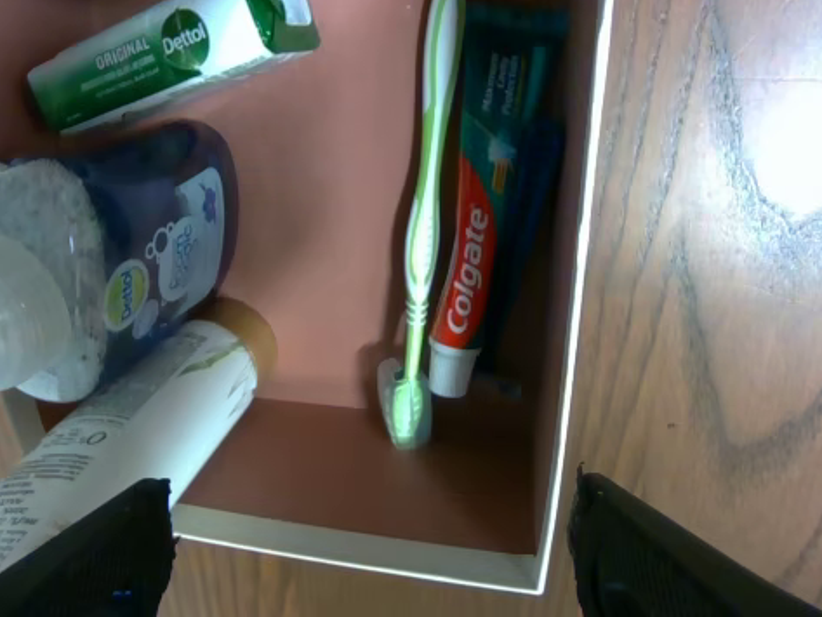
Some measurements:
Check the distance from my fingertips to the frosted cap seen at (452, 362).
A: 0.223 metres
B: 0.381 metres
C: 0.131 metres
Answer: C
Determine if the bottle seen at (73, 268) is positioned left of the end effector.
A: No
B: Yes
Answer: B
Estimate the gripper-frame move that brings the fingertips to the green packet.
A: left: 0.045 metres / up: 0.070 metres / forward: 0.113 metres
B: left: 0.045 metres / down: 0.070 metres / forward: 0.113 metres
C: right: 0.045 metres / up: 0.070 metres / forward: 0.113 metres
D: right: 0.045 metres / down: 0.070 metres / forward: 0.113 metres
Answer: A
